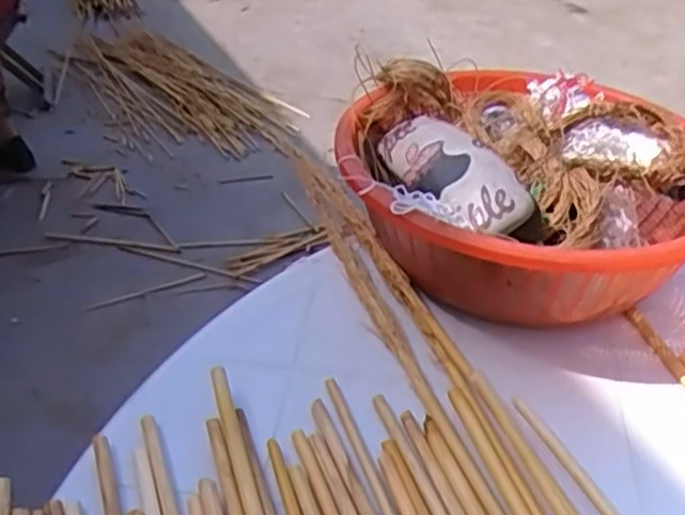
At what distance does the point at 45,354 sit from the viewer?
147.1 cm

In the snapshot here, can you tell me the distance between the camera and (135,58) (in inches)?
99.48

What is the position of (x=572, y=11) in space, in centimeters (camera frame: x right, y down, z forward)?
(75.4, -80.7, 247.1)

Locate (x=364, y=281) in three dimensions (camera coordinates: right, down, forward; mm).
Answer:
(16, 17, 525)

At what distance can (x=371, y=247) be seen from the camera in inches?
20.92

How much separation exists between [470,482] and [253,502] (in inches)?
4.46

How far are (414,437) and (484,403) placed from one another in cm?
4.5

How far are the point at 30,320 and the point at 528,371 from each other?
1.346 metres

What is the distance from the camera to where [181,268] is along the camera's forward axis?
1.690 m

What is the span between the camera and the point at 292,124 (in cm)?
241.8

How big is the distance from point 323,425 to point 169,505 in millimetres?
93

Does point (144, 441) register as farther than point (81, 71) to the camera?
No

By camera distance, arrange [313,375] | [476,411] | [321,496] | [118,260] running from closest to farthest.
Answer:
[321,496]
[476,411]
[313,375]
[118,260]

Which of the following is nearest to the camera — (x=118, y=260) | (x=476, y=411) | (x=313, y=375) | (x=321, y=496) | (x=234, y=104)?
(x=321, y=496)

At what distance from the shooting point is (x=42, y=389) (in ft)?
4.568

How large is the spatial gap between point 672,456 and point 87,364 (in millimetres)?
1200

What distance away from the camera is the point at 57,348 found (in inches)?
58.63

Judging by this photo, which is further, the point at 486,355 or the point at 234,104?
the point at 234,104

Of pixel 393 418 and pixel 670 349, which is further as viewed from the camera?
pixel 670 349

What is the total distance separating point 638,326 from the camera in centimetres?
49.0

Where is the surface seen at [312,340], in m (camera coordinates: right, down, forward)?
(-0.019, 0.053, 0.478)

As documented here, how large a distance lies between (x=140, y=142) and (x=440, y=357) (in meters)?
1.851

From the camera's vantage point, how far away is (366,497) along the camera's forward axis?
0.380m
